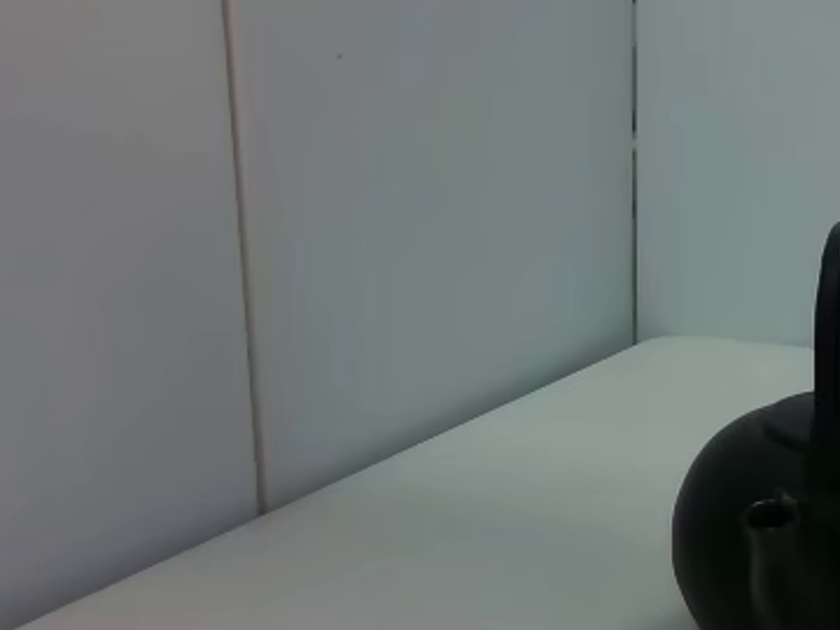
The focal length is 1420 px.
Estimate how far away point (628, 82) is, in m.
0.94
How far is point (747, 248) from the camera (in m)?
0.95
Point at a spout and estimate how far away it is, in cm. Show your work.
Position in the image: (794, 572)
Opposite edges: (750, 576), (836, 568)
Size in the image = sqrt((836 - 750)**2 + (576 - 568)**2) = 86 px
True size ~ 2.5 cm
Depth = focal length * true size / size in the image = 1420 * 2.5 / 86 = 41.3 cm
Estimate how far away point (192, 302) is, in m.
0.62
